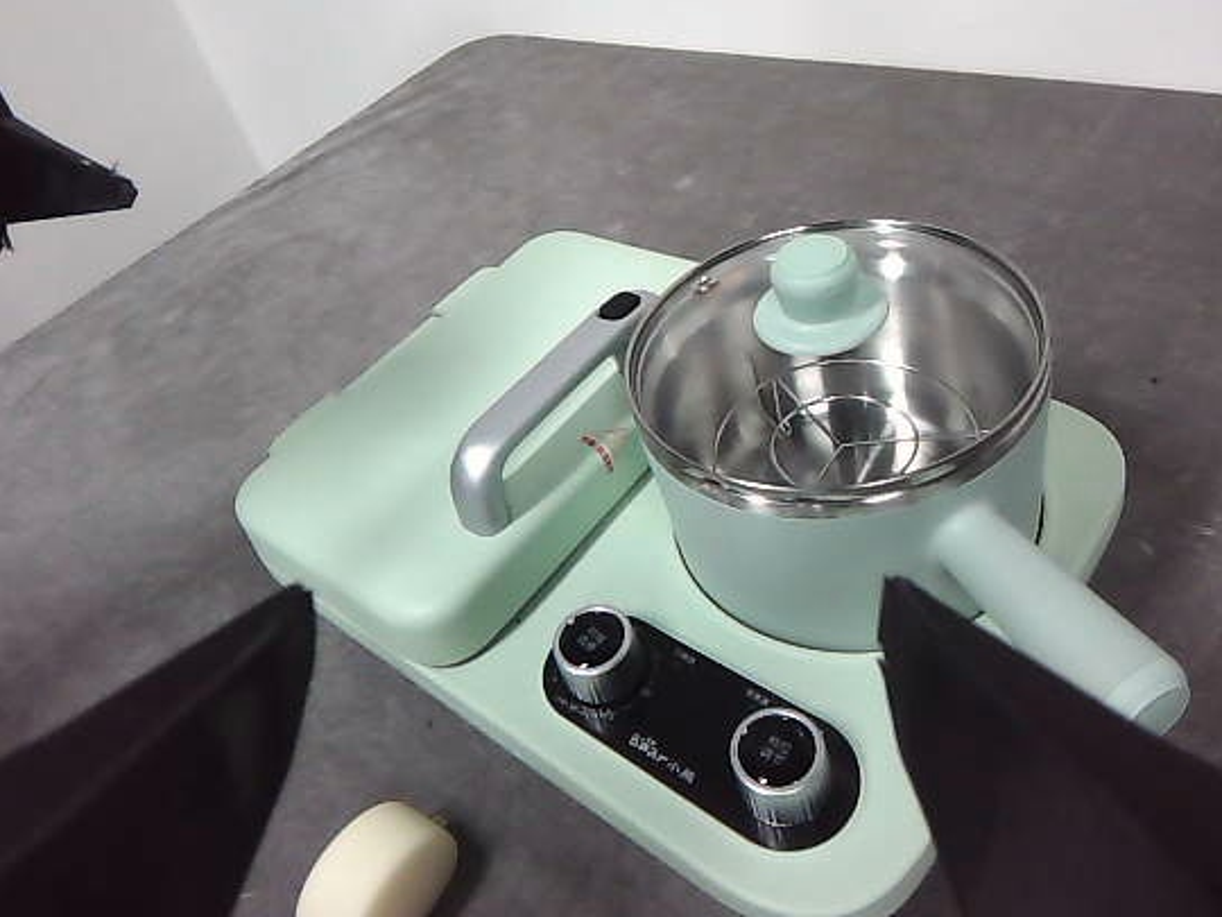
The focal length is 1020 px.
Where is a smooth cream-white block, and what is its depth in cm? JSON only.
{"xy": [388, 866], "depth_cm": 38.8}
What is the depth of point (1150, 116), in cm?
68.4
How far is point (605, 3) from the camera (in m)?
0.997
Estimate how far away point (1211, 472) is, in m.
0.467
